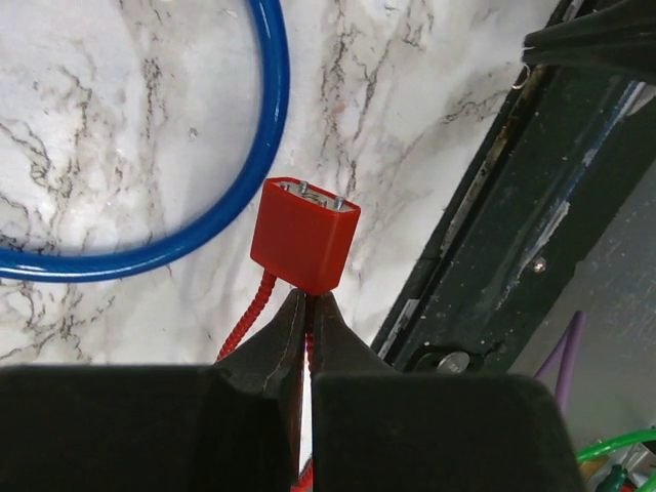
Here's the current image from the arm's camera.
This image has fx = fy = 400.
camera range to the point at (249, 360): 3.3 in
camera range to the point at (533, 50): 6.6 in
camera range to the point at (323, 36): 6.8 in
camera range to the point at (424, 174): 8.9 in
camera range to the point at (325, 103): 7.4 in
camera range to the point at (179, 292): 8.3 in
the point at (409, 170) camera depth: 8.7 in
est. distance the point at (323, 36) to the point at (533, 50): 3.5 in
